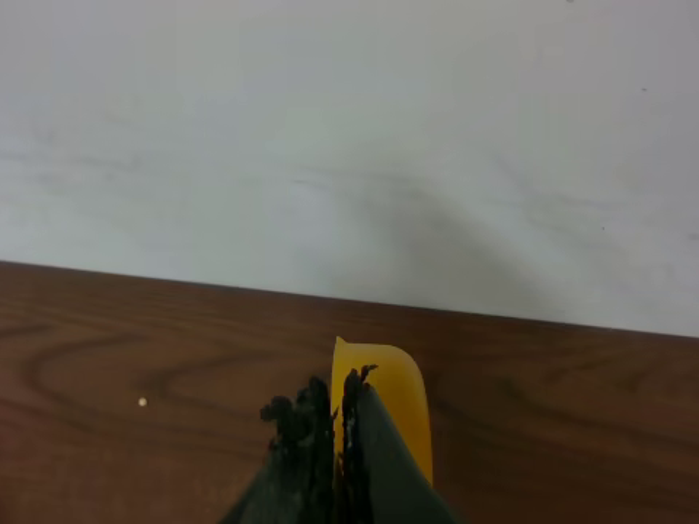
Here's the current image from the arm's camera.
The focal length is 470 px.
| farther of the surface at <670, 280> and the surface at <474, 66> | surface at <670, 280> |
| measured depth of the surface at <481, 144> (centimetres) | 31.9 |
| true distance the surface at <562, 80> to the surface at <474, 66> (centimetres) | 5.4 |
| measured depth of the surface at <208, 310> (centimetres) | 43.9 |
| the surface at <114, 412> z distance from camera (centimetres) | 37.2 |
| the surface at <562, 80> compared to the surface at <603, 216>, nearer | surface at <562, 80> |
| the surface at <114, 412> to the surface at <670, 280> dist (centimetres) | 47.4 |
